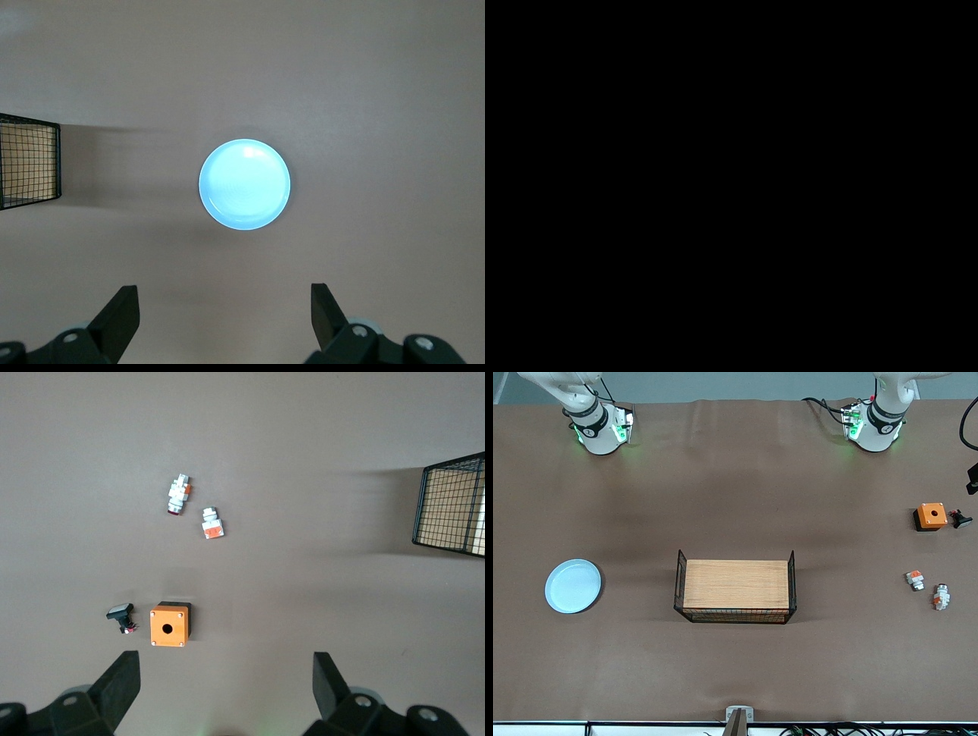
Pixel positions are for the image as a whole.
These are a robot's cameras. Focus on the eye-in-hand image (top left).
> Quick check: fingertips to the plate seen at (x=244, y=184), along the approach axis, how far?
0.446 m
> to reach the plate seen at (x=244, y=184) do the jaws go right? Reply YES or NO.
YES
